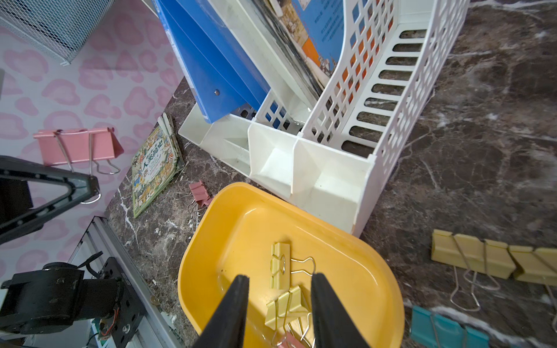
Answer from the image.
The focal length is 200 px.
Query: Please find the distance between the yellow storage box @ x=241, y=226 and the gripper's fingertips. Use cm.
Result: 22.9
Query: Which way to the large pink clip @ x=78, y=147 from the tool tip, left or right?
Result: left
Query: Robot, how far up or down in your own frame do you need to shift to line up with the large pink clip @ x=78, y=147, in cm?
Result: up: 3.7
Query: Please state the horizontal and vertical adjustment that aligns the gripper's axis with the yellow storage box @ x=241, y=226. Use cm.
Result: left: 5.8 / down: 12.2
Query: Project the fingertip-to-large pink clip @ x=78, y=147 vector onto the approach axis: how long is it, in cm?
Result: 8.2
